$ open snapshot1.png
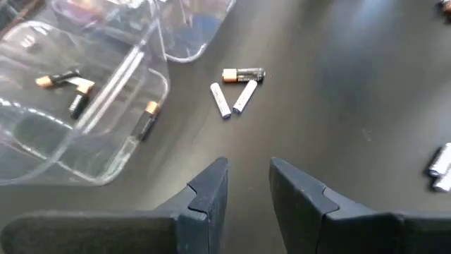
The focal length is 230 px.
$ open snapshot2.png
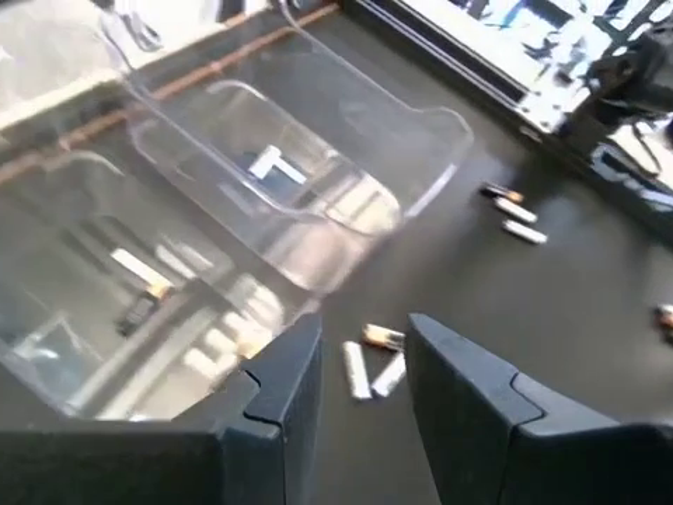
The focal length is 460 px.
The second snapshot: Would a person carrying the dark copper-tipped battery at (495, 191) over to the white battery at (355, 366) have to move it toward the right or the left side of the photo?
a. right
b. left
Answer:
b.
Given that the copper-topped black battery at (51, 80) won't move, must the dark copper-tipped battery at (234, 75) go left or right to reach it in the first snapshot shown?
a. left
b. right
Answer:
a.
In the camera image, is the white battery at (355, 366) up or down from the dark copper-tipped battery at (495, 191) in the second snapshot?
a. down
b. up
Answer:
a.
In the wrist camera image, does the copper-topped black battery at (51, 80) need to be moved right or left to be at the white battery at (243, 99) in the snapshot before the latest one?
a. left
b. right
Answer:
b.
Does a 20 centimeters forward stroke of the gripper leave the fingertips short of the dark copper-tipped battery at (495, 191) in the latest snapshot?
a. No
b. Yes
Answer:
b.
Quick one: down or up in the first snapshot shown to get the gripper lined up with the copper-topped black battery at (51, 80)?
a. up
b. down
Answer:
a.
